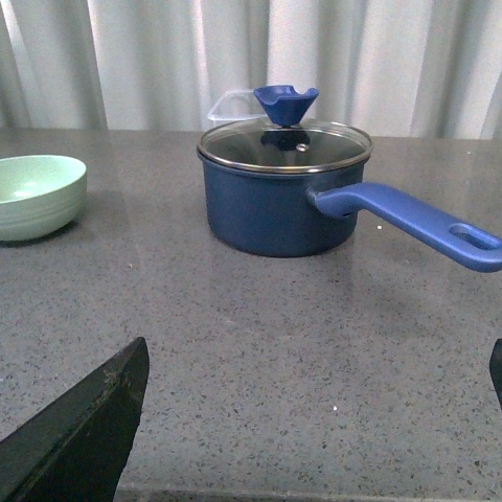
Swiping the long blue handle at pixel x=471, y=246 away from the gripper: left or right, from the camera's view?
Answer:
right
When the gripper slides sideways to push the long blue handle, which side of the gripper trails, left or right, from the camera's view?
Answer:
left
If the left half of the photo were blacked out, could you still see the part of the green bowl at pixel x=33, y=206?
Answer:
no
